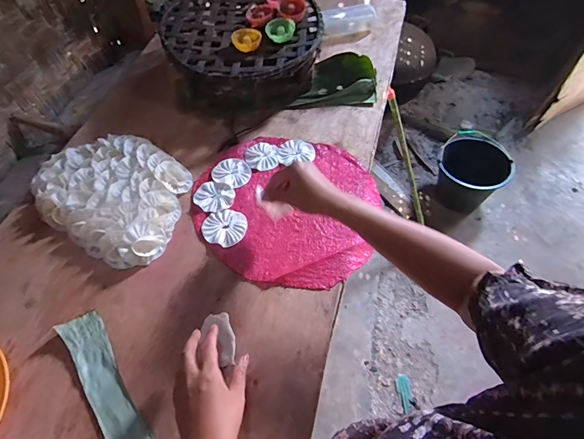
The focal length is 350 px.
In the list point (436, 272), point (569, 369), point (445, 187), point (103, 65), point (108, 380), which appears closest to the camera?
point (569, 369)

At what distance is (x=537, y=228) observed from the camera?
1719 millimetres

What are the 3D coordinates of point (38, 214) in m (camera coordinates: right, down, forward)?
(-0.480, -0.010, 0.667)

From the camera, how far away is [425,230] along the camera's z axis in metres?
0.476

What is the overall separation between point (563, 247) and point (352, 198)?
1.690 metres

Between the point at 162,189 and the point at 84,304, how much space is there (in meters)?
0.236

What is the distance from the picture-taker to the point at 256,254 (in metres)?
0.631

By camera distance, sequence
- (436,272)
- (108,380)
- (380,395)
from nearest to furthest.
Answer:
1. (436,272)
2. (108,380)
3. (380,395)

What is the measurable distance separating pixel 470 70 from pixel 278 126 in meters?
1.900

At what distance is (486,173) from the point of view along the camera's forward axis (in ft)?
5.179

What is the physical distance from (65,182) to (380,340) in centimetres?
126.2

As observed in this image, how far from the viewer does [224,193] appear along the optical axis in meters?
0.696

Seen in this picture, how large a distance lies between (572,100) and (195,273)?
2197 millimetres

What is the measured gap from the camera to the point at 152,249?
24.81 inches

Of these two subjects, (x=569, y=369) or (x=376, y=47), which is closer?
(x=569, y=369)

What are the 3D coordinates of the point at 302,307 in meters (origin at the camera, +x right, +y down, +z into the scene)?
(0.017, 0.145, 0.581)

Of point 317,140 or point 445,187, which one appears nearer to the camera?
point 317,140

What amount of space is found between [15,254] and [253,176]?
1.507 ft

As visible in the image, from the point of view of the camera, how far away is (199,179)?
2.348 feet

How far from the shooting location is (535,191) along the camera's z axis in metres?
1.842

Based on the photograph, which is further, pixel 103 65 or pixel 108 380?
pixel 103 65

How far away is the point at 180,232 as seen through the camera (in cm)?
65.5

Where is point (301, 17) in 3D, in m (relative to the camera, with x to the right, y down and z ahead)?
(0.022, -0.450, 0.786)
